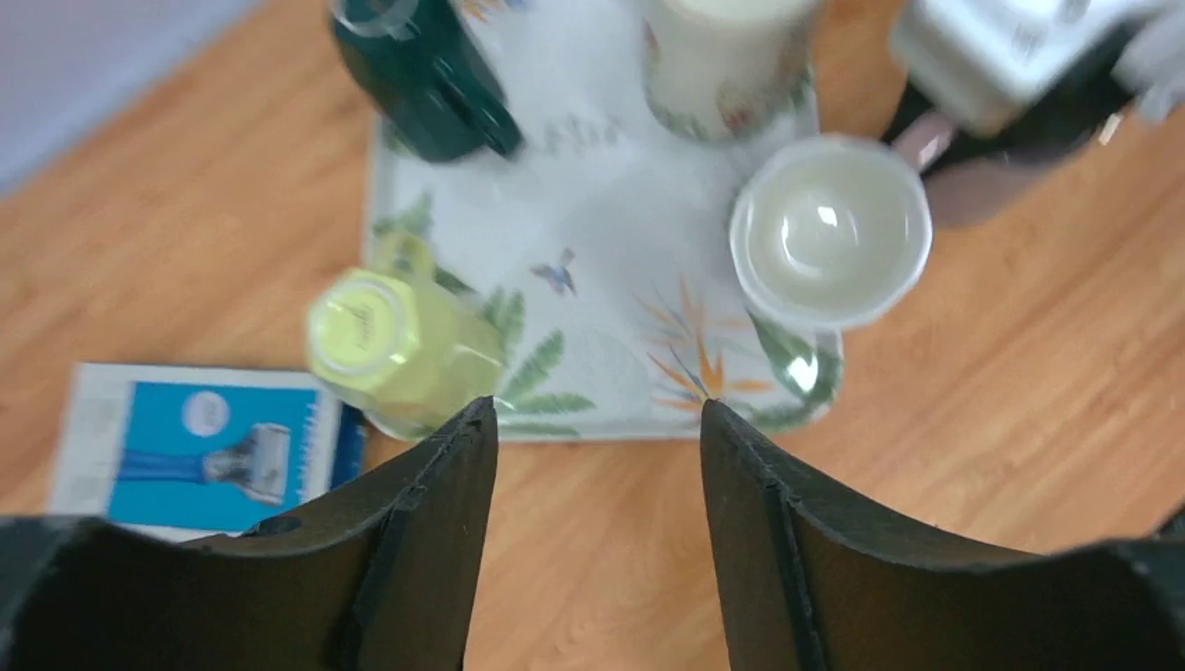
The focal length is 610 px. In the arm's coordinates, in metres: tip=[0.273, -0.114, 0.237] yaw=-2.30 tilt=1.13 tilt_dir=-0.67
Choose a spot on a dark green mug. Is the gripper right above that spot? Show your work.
Dark green mug: at (417, 66)
Where the gripper would land: (644, 458)
Gap right in the picture ≈ -0.124 m
Gap up in the picture ≈ 0.215 m
Picture right, in the arm's axes = (cos(yaw), sin(yaw)) = (cos(-2.30), sin(-2.30)) = (-0.666, -0.746)
Picture up, in the arm's axes = (-sin(yaw), cos(yaw)) = (0.746, -0.666)
Move = gap right · picture right + gap up · picture up = -0.124 · (-0.666, -0.746) + 0.215 · (0.746, -0.666) = (0.243, -0.051) m
Goal = tip + move = (0.273, -0.114) + (0.243, -0.051) = (0.516, -0.165) m
Distance to move = √(0.243² + (-0.051)²) = 0.248 m
Lined up (within 0.02 m)? 0.248 ≥ 0.02, so no
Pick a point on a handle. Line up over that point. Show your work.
Handle: at (480, 108)
Where the gripper would land: (644, 458)
Gap right in the picture ≈ -0.095 m
Gap up in the picture ≈ 0.204 m
Picture right, in the arm's axes = (cos(yaw), sin(yaw)) = (cos(-2.30), sin(-2.30)) = (-0.666, -0.746)
Picture up, in the arm's axes = (-sin(yaw), cos(yaw)) = (0.746, -0.666)
Move = gap right · picture right + gap up · picture up = -0.095 · (-0.666, -0.746) + 0.204 · (0.746, -0.666) = (0.215, -0.065) m
Goal = tip + move = (0.273, -0.114) + (0.215, -0.065) = (0.488, -0.179) m
Distance to move = √(0.215² + (-0.065)²) = 0.225 m
Lined up before moving (within 0.02 m)? 0.225 ≥ 0.02, so no
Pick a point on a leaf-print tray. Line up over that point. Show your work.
Leaf-print tray: at (577, 238)
Where the gripper would land: (644, 458)
Gap right in the picture ≈ -0.044 m
Gap up in the picture ≈ 0.145 m
Picture right, in the arm's axes = (cos(yaw), sin(yaw)) = (cos(-2.30), sin(-2.30)) = (-0.666, -0.746)
Picture up, in the arm's axes = (-sin(yaw), cos(yaw)) = (0.746, -0.666)
Move = gap right · picture right + gap up · picture up = -0.044 · (-0.666, -0.746) + 0.145 · (0.746, -0.666) = (0.137, -0.064) m
Goal = tip + move = (0.273, -0.114) + (0.137, -0.064) = (0.410, -0.178) m
Distance to move = √(0.137² + (-0.064)²) = 0.151 m
Lined up before moving (within 0.02 m)? 0.151 ≥ 0.02, so no
